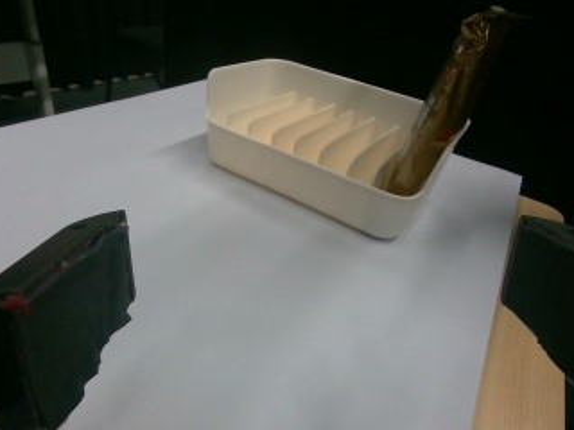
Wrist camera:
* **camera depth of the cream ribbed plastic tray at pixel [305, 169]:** 33.9 centimeters
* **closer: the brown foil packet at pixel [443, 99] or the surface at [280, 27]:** The brown foil packet at pixel [443, 99]
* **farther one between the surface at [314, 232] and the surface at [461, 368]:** The surface at [314, 232]
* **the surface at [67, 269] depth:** 6.5 centimeters
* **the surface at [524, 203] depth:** 49.7 centimeters
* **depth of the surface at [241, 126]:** 37.6 centimeters
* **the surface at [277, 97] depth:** 46.9 centimeters
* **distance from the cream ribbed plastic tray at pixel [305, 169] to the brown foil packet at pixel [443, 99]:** 12.1 centimeters
